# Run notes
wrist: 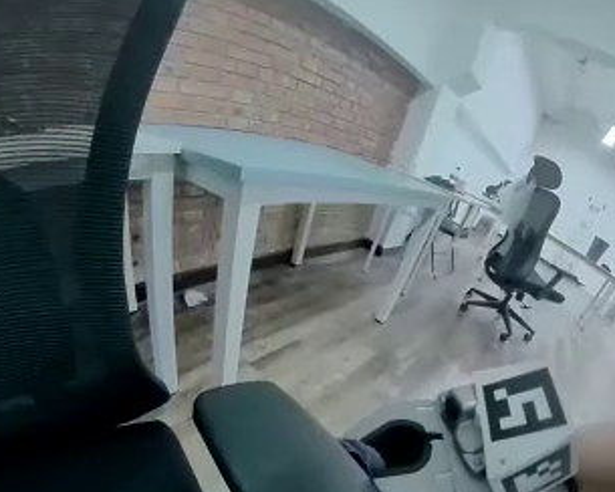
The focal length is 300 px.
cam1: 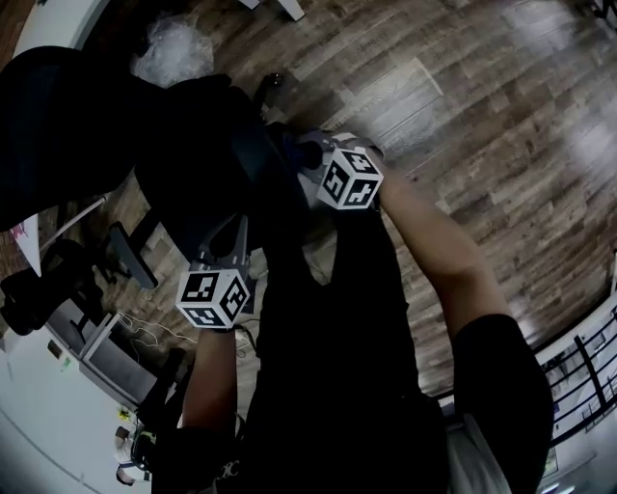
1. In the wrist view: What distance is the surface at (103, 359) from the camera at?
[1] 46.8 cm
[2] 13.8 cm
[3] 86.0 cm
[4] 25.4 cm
[4]
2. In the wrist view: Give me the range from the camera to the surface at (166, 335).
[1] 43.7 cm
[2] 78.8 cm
[2]
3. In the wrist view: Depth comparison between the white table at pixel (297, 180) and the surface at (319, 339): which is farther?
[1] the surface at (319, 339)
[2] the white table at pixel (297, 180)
[1]
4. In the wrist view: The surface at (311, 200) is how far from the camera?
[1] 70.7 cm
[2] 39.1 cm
[1]
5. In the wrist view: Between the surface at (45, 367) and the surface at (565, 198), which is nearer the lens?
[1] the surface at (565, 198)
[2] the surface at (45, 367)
[2]
